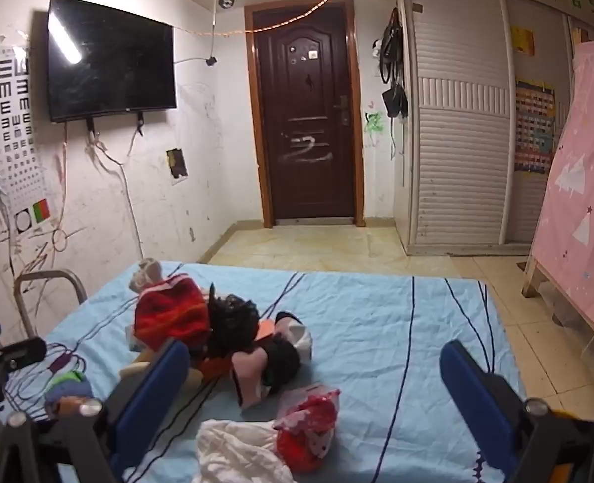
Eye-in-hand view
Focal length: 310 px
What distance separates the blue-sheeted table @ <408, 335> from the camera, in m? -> 0.295
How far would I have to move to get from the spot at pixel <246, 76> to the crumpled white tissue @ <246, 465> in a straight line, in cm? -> 270.2
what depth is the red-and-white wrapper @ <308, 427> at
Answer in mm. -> 165
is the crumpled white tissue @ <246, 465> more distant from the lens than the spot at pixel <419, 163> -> No
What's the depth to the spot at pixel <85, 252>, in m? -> 1.080
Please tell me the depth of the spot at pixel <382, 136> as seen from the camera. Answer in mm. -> 2359
